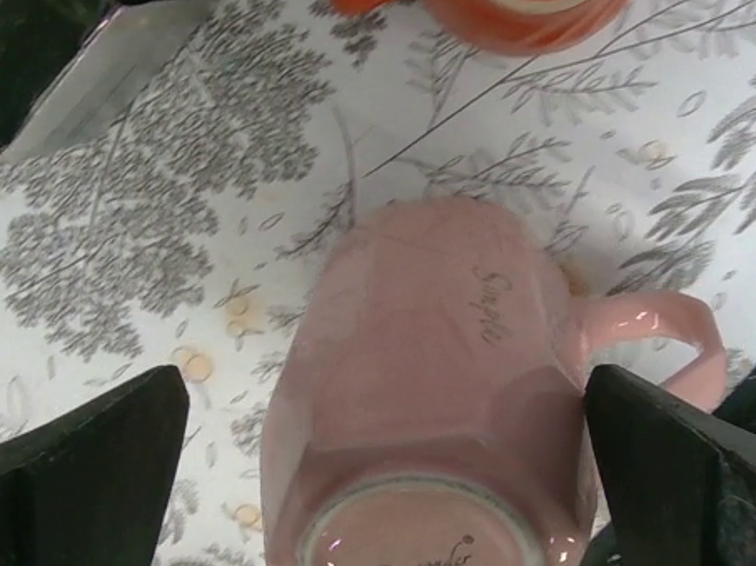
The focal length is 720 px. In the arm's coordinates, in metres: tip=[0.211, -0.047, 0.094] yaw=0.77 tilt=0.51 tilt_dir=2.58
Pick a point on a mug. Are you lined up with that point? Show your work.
Mug: pixel (428, 486)
Where the gripper would land: (385, 382)
Gap right in the picture ≈ 0.011 m
Gap up in the picture ≈ 0.000 m
Picture right, in the arm's axes = (cos(yaw), sin(yaw)) = (cos(0.77), sin(0.77)) = (0.718, 0.696)
Picture up, in the arm's axes = (-sin(yaw), cos(yaw)) = (-0.696, 0.718)
Move = gap right · picture right + gap up · picture up = 0.011 · (0.718, 0.696) + 0.000 · (-0.696, 0.718) = (0.008, 0.008) m
New position = tip + move = (0.211, -0.047) + (0.008, 0.008) = (0.219, -0.039) m
Length of the move = √(0.008² + 0.008²) = 0.011 m
Lined up (within 0.02 m)? 0.011 < 0.02, so yes
